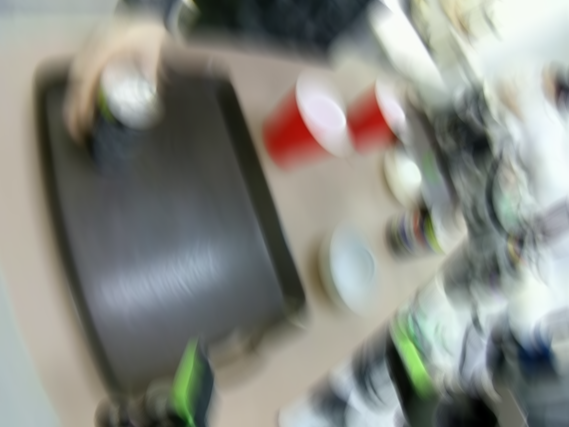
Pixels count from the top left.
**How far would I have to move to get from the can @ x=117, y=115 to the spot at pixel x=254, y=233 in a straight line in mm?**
260 mm

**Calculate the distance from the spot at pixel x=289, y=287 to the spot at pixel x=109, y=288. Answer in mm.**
246 mm

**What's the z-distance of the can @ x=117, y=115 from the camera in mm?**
244 mm

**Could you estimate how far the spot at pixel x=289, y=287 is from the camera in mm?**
461 mm

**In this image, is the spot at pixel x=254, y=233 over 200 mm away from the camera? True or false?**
true

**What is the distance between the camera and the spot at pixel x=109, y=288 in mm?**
310 mm

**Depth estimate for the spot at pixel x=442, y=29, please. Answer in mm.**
2674 mm

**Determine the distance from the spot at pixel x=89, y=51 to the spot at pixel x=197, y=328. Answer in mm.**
380 mm

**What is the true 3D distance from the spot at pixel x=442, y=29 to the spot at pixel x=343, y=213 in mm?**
3129 mm

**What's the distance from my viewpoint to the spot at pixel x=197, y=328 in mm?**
369 mm

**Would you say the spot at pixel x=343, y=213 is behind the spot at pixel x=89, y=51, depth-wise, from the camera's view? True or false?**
true

